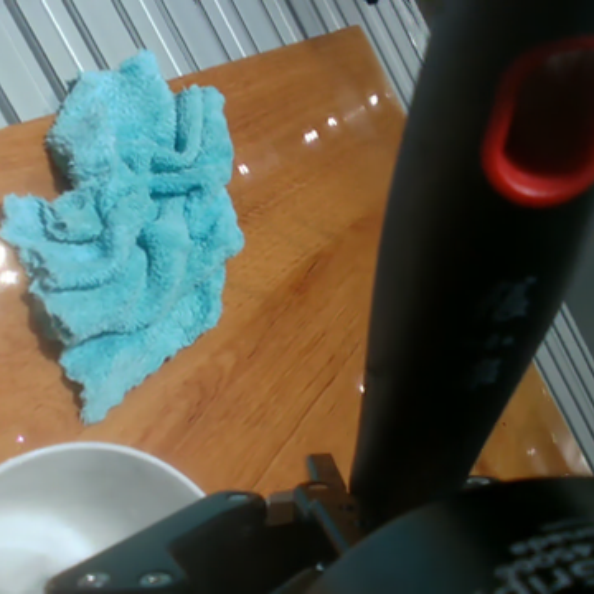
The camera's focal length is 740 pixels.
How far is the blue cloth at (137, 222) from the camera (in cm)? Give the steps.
Physical size ≈ 16.9 cm
Edges: (76, 85), (190, 341)
Apparent size = sqrt((190 - 76)^2 + (341 - 85)^2) = 280 px
Distance = focal length * physical size / apparent size = 740 * 16.9 / 280 = 44.7 cm
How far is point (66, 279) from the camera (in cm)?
38.6
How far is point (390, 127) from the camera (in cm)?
76.6
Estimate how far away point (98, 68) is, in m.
0.49
